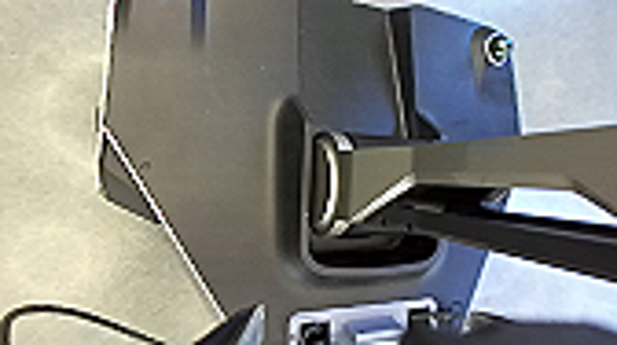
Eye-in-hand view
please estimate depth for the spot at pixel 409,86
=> 53.3 cm
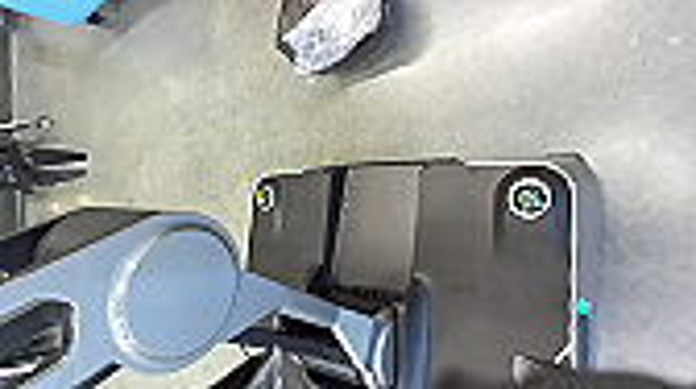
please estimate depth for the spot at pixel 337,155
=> 106.4 cm
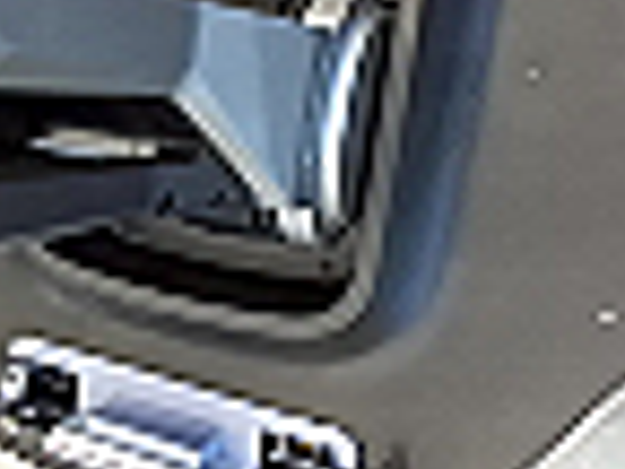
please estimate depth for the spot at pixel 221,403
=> 42.3 cm
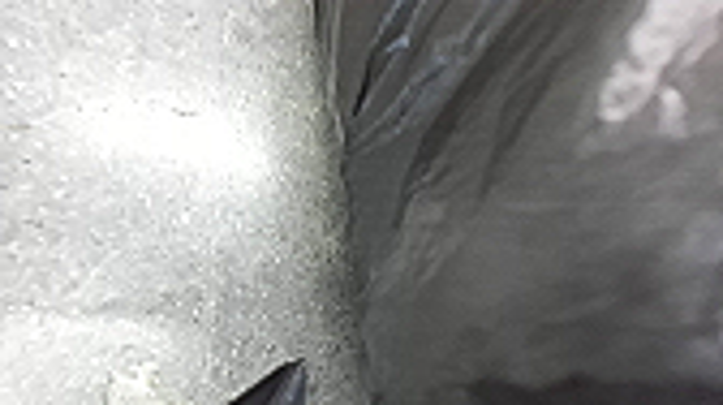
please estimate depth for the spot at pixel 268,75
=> 18.4 cm
